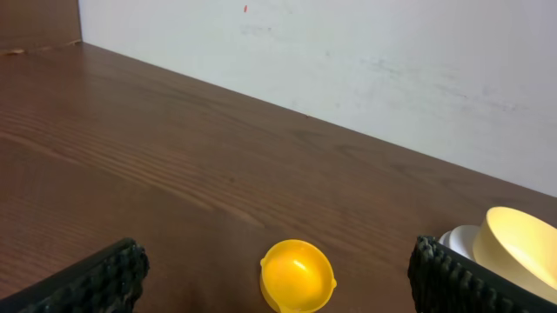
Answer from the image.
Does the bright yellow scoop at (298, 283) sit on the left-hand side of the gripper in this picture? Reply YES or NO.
NO

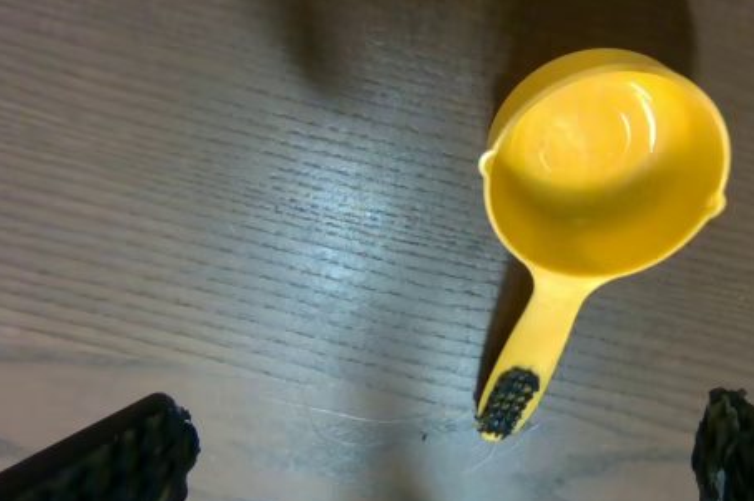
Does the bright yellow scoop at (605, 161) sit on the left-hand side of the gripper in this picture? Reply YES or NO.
NO

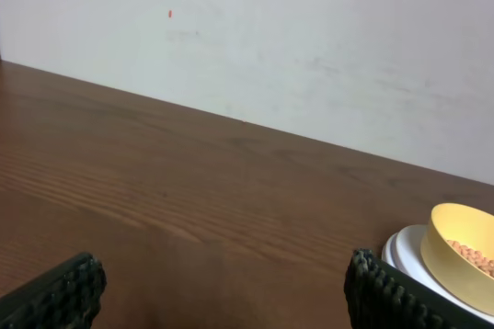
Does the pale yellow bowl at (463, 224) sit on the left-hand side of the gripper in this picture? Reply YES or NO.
NO

